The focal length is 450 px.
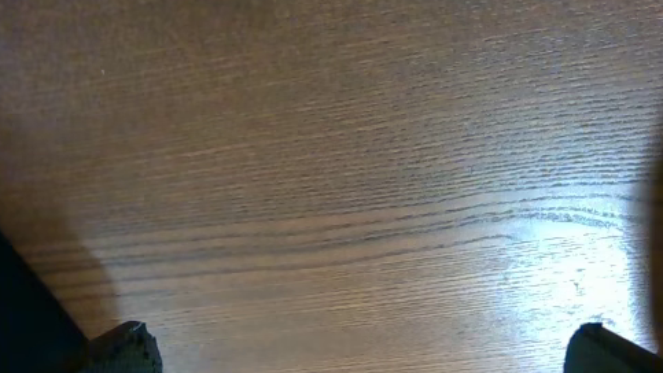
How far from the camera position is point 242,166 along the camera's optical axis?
21.3cm

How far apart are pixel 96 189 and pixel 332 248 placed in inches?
4.69

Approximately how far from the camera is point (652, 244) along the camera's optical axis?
0.211 meters

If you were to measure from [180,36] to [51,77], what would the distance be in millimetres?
63

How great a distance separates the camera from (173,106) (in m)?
0.205

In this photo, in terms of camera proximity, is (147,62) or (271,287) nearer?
(147,62)

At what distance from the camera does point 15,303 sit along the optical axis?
0.241 meters

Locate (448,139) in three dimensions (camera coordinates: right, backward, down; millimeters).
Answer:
(53, -200, -22)

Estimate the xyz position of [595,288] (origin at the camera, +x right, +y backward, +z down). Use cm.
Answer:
(13.8, -22.3, 5.3)

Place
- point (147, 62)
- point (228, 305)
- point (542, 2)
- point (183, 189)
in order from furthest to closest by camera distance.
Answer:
point (228, 305) > point (183, 189) > point (147, 62) > point (542, 2)

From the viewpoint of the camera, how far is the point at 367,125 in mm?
200

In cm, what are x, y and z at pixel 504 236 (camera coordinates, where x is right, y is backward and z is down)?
(8.6, -21.6, 2.5)

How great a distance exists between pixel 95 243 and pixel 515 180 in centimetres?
21.2

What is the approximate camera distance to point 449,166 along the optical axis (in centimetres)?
20.5

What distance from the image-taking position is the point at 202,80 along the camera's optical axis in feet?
0.653

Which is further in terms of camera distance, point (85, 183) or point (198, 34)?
point (85, 183)

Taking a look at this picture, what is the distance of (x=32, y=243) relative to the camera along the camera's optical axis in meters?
0.239

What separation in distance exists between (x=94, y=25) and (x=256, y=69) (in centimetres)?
7.0

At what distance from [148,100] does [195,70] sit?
0.027 meters

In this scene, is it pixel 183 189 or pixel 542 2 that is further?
pixel 183 189

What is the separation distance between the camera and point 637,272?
218 millimetres

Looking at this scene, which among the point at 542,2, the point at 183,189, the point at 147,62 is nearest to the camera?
the point at 542,2

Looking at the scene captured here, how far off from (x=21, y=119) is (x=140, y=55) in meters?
0.068
